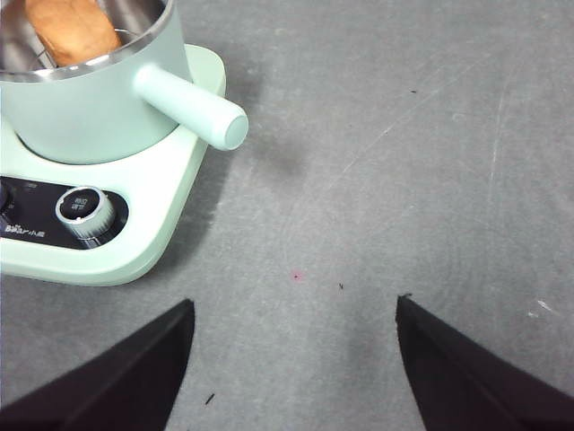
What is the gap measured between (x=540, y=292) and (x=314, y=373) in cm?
19.0

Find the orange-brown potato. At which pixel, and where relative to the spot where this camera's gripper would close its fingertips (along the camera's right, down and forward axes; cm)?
(73, 30), offset (-15.1, -15.4, 15.2)

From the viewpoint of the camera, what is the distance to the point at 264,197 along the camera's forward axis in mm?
374

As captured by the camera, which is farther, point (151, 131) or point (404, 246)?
point (404, 246)

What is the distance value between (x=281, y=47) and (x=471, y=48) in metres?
0.235

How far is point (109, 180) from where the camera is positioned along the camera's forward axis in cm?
31.5

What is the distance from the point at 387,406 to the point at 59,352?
23.6cm

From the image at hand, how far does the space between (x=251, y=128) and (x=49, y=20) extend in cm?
19.8

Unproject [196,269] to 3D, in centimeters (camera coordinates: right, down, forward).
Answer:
(-8.0, 4.6, 33.3)

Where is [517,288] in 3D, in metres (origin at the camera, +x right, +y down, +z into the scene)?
(0.177, 0.059, 0.323)

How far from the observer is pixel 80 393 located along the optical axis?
0.074 meters

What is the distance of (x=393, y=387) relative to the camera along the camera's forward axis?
0.282 meters

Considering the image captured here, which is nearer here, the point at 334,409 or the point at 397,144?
the point at 334,409

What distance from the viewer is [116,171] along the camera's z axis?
0.319 meters

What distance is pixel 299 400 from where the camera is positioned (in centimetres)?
27.8

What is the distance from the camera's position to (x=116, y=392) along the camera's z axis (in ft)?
0.258

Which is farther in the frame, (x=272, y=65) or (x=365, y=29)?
(x=365, y=29)

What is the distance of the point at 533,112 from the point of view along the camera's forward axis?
0.437 metres
